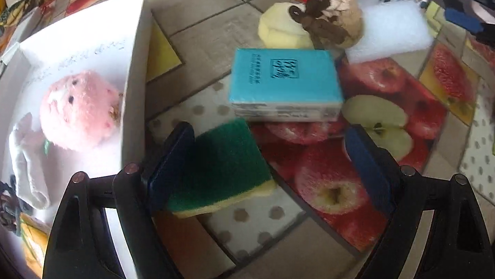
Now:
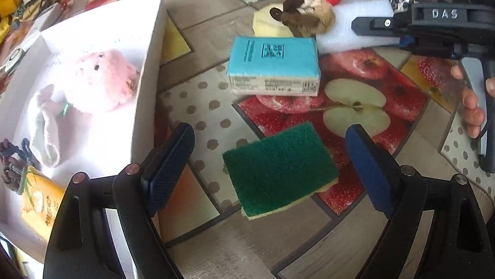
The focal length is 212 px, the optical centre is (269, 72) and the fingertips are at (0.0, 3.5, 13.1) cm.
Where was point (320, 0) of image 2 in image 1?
[349, 2]
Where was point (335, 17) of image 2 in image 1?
[364, 23]
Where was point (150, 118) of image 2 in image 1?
[140, 150]
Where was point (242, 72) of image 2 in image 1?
[249, 98]
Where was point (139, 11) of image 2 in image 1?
[120, 16]
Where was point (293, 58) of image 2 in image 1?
[309, 77]
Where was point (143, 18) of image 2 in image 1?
[124, 24]
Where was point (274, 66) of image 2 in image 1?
[287, 89]
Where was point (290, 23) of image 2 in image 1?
[312, 31]
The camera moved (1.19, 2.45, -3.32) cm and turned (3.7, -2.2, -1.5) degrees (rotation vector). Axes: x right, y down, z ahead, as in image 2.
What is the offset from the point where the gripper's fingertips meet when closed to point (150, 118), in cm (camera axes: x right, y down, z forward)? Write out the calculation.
In image 1: (140, 150)
Lens distortion: too large to triangulate
Depth by eye ≈ 13.9 cm
Right of the camera ≈ -9.0 cm
Down from the camera ≈ 3.5 cm
From the fingertips = (right, down, depth) − fingertips = (-9.0, 3.5, 13.9) − (0.0, 3.5, 13.1) = (-9.0, 0.0, 0.8) cm
If I closed now, would that point be between the fingertips? no
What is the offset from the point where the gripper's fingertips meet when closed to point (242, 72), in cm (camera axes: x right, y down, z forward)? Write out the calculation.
In image 1: (249, 98)
Lens distortion: small
With the camera's turn undone = (249, 98) rotated by (-3.7, 2.2, 1.5) degrees = (256, 111)
Parallax in y = 111 − 72 = 39 px
Pixels from centre = 111 − 72 = 39 px
Depth = (focal length × move down − pixels from centre × move ahead) / parallax = (212 × 2.45 − 39 × (-3.32)) / 39 = (519.4 − (-129.48)) / 39 = 648.88 / 39 = 16.6 cm
Right of the camera = (x − centre x) × depth / focal length = (242 − 269) × 16.6 / 212 = -2.1 cm
Down from the camera = (y − centre y) × depth / focal length = (72 − 72) × 16.6 / 212 = 0.0 cm
From the fingertips = (right, down, depth) − fingertips = (-2.1, 0.0, 16.6) − (0.0, 3.5, 13.1) = (-2.1, -3.5, 3.5) cm
If I closed now, would that point be between the fingertips? no
